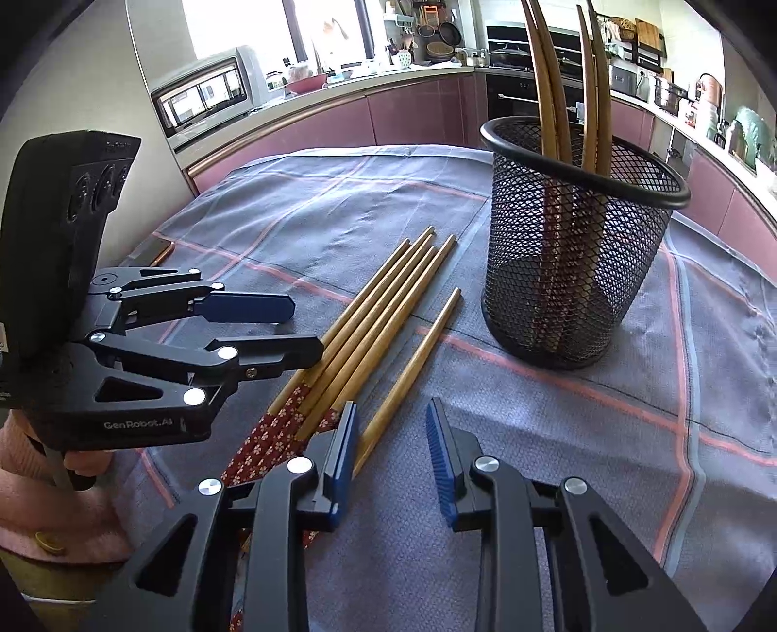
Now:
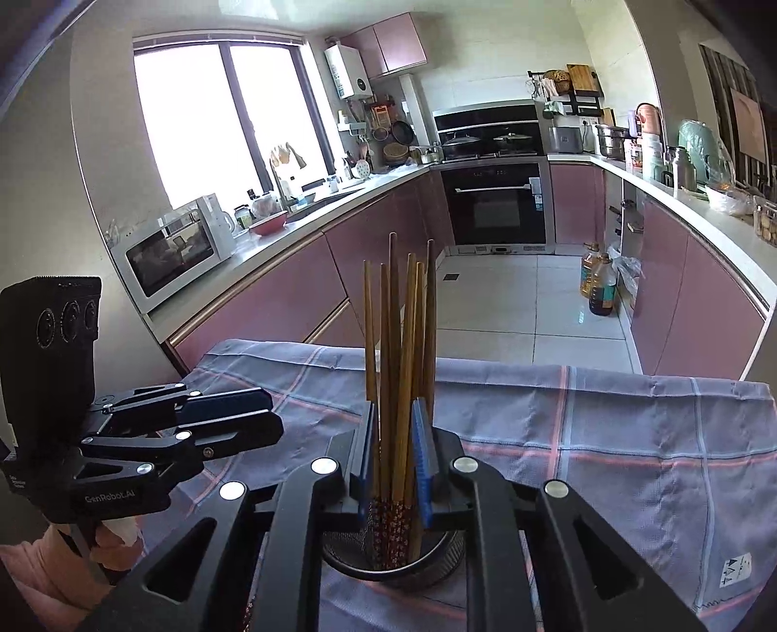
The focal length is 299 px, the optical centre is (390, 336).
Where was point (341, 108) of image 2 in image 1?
[390, 0]
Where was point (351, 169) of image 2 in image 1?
[391, 56]
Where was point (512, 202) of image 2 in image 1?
hidden
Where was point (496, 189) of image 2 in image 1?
hidden
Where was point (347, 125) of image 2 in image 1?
[394, 16]
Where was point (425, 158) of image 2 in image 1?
[471, 61]
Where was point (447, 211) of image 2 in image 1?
[487, 113]
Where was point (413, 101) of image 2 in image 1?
[466, 8]
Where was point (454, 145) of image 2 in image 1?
[503, 54]
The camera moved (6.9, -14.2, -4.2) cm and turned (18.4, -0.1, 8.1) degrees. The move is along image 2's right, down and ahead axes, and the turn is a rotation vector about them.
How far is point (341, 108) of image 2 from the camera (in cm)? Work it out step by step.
Match in image 1: (390, 0)
Lens distortion: too large to triangulate
Estimated depth: about 179.9 cm
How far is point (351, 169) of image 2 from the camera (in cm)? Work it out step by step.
Match in image 1: (391, 56)
Lens distortion: too large to triangulate
Estimated depth: about 199.9 cm
